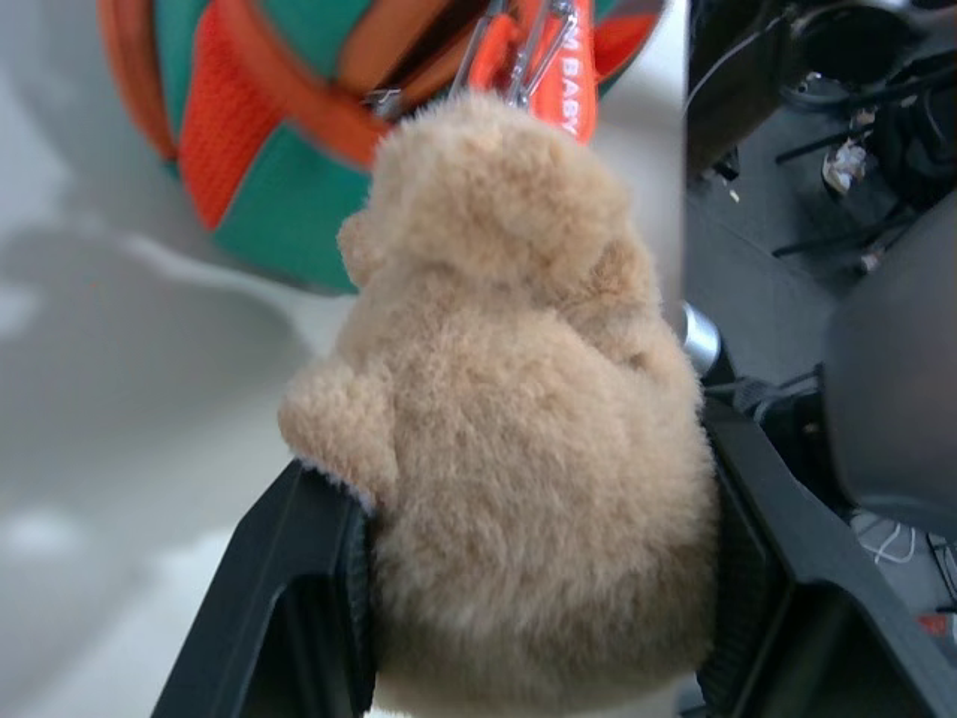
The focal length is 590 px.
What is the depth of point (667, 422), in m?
0.074
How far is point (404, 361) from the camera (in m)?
0.072
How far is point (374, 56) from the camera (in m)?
0.136
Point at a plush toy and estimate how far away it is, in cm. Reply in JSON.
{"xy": [503, 403], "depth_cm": 6.9}
